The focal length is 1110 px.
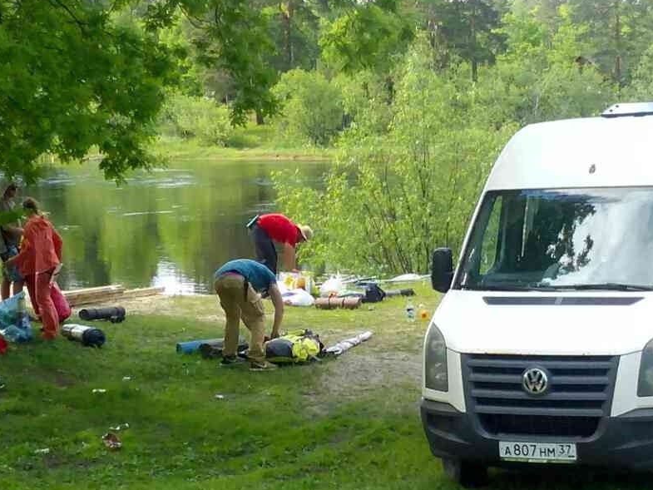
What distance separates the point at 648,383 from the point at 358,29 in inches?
286

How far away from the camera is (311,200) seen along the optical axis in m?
32.8

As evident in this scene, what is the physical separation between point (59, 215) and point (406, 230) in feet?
72.5

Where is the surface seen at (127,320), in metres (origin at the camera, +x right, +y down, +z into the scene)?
(-2.94, 1.12, 16.54)

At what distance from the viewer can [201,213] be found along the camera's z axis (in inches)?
1847

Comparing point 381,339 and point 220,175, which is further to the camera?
point 220,175

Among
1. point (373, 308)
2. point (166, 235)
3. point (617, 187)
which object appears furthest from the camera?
point (166, 235)

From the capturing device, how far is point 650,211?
8.33m

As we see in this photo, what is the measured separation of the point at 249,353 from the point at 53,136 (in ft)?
13.3

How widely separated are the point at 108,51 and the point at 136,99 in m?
0.54

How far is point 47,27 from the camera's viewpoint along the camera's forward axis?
34.4ft

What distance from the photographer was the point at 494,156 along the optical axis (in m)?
30.3

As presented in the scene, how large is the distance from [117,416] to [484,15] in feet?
229

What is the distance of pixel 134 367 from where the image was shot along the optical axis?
43.8ft

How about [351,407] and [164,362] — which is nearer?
[351,407]

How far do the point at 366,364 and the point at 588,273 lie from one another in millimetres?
5699

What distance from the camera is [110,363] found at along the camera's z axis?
13489 mm

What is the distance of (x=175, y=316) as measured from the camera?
1749 cm

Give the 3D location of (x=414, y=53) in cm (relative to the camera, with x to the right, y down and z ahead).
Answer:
(262, -567, 3303)

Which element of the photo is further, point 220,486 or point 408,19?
point 408,19

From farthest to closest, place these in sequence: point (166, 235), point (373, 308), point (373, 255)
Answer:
point (166, 235) → point (373, 255) → point (373, 308)

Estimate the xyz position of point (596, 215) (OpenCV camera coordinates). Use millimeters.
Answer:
(2054, -222, 8444)

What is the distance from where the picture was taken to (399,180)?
3108cm
